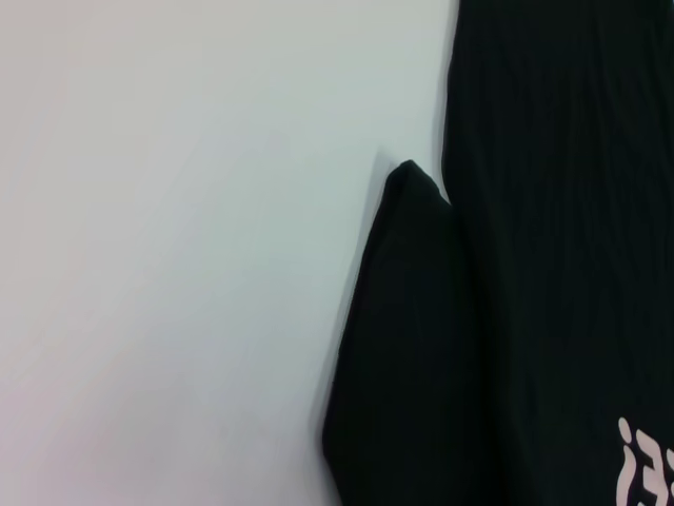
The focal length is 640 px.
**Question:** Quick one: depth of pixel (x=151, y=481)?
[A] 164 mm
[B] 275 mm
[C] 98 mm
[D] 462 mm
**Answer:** [A]

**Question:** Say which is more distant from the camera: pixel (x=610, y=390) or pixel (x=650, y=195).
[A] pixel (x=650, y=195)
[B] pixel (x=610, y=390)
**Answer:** [A]

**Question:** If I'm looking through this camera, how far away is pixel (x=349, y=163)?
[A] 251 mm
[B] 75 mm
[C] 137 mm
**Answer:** [A]

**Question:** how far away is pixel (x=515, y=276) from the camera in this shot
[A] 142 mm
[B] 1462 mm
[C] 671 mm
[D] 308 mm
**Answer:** [D]

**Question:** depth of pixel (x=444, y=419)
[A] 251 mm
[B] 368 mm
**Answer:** [A]

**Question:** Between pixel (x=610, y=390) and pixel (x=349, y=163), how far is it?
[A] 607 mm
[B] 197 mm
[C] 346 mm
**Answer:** [B]

